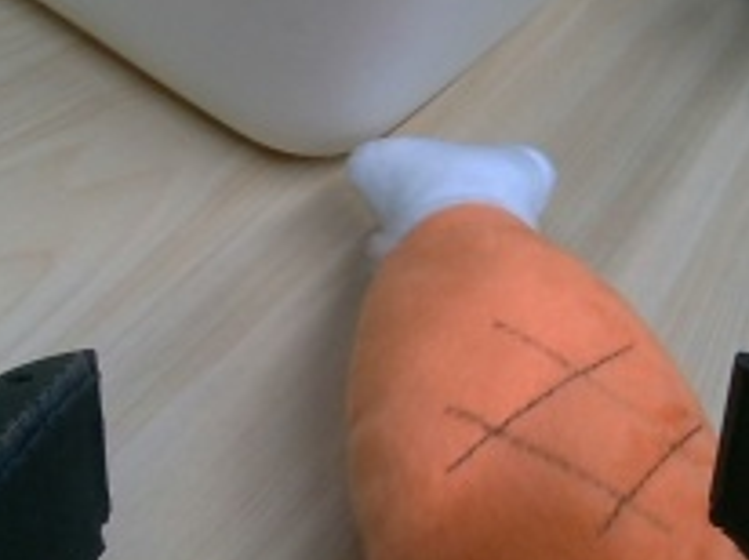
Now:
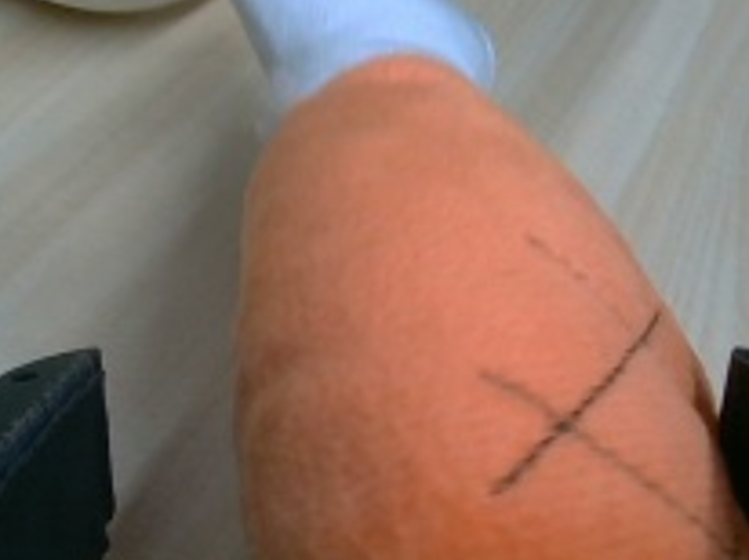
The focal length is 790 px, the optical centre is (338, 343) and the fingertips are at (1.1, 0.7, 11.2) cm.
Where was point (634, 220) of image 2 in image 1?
[676, 314]
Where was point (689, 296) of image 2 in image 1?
[716, 375]
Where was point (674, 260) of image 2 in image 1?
[706, 348]
